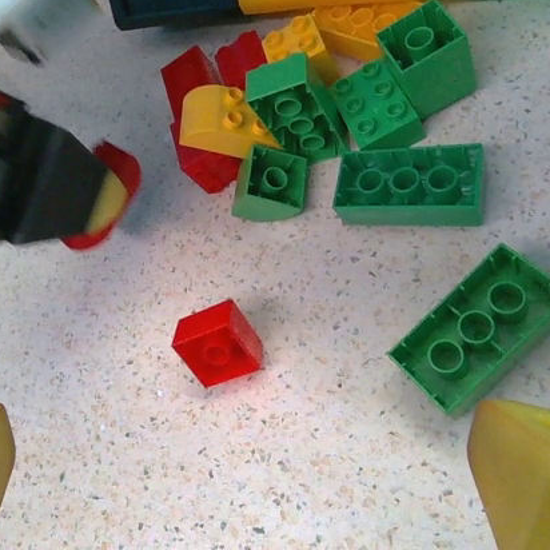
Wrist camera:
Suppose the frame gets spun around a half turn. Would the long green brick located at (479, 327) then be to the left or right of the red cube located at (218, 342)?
left

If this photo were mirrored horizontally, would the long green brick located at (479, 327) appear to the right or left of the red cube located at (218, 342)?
left

